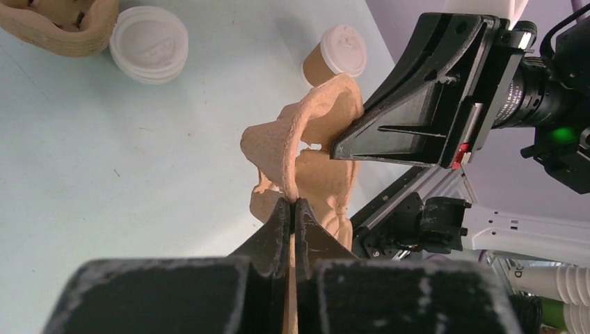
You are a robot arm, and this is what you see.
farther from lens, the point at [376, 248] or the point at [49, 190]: point at [376, 248]
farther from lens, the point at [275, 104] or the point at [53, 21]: point at [275, 104]
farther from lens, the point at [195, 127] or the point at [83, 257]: point at [195, 127]
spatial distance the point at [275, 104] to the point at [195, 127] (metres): 0.145
